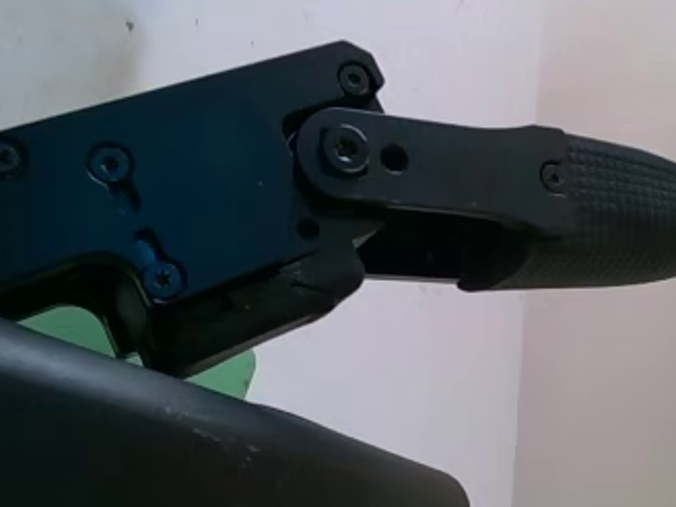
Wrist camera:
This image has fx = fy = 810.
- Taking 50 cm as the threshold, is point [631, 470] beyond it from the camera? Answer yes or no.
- yes
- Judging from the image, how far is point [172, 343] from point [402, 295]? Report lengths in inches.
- I get 13.8 in.
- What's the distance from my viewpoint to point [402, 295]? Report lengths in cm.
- It's about 43.3 cm away.
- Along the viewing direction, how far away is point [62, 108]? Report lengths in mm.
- Close to 227 mm.
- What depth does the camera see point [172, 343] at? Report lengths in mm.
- Depth: 87 mm.
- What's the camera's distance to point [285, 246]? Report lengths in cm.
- Around 8.8 cm.
